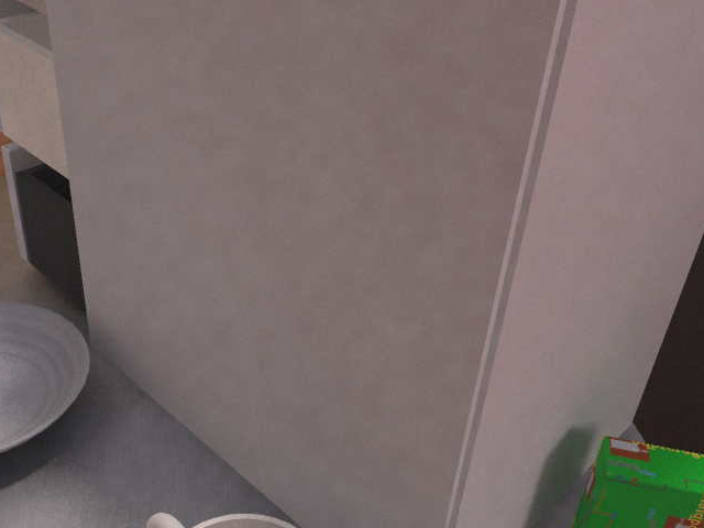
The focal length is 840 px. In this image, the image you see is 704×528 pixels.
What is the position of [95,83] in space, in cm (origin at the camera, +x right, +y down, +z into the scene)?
(-14.4, -10.2, 46.8)

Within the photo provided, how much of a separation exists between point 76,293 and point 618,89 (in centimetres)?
45.5

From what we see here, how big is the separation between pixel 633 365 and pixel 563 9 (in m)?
0.31

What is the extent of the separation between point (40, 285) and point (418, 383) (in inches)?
16.10

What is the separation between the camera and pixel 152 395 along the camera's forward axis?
1.891 feet

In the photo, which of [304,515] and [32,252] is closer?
[304,515]

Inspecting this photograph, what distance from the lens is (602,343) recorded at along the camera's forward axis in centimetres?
45.0

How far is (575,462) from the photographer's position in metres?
0.53

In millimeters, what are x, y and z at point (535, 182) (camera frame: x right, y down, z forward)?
(64, -29, 296)

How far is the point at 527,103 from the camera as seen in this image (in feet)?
0.92

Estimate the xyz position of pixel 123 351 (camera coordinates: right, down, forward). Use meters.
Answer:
(-0.159, 0.061, 0.581)

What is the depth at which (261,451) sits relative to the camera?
499 mm

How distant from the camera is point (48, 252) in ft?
2.11

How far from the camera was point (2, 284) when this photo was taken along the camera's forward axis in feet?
2.19

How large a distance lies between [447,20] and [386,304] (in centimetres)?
12.9

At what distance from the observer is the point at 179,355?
0.53m

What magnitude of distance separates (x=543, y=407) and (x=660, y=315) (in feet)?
0.45

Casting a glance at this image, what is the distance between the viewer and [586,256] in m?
0.37

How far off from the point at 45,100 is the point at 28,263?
0.19 meters
